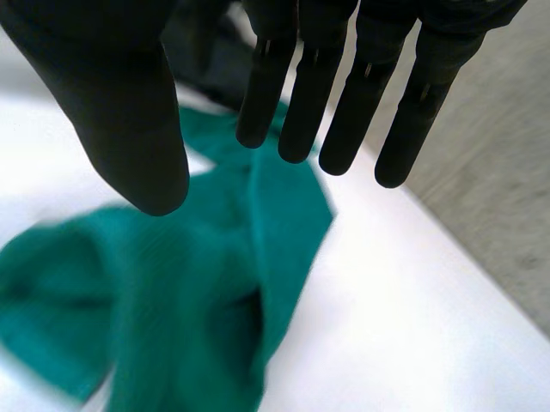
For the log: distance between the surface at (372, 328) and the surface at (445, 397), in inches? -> Approx. 5 inches.
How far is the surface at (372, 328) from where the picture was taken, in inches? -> Approx. 18 inches.
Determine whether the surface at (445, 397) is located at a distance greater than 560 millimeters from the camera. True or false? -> False.
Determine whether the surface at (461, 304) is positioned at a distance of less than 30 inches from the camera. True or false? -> True.
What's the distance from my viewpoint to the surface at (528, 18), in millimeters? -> Approx. 576 millimeters.
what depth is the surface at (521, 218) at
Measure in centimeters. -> Approx. 60 centimeters.
